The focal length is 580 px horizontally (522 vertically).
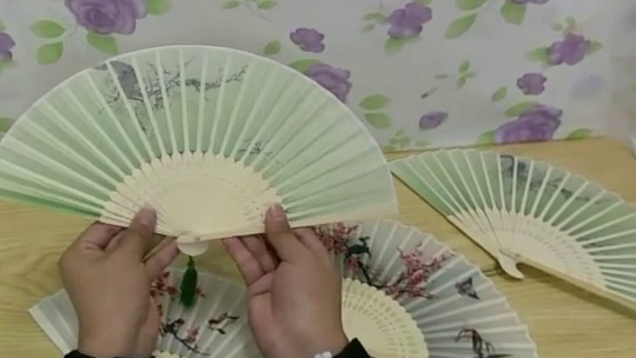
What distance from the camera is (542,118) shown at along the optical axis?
32.31 inches

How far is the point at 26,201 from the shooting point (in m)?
0.454

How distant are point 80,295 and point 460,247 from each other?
1.412 feet

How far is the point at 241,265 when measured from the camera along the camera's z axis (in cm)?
51.7

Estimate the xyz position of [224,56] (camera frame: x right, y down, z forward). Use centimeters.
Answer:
(-8.3, -12.1, 50.6)

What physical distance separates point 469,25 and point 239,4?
0.260 meters

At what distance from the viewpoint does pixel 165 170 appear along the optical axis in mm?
500

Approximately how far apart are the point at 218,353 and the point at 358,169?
0.787ft

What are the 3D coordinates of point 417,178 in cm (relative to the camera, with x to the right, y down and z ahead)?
(12.1, -0.3, 76.8)

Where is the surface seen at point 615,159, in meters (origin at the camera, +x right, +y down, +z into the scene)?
(0.374, -0.032, 0.838)

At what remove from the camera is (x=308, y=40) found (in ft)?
2.133

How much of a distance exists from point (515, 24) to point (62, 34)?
0.504 m

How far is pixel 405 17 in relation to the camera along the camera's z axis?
0.638 m

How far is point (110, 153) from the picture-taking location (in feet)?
1.579

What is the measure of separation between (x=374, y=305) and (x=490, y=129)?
326 millimetres

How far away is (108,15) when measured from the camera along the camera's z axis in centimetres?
56.7

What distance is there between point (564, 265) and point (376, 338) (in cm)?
23.3

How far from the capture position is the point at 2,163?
436mm
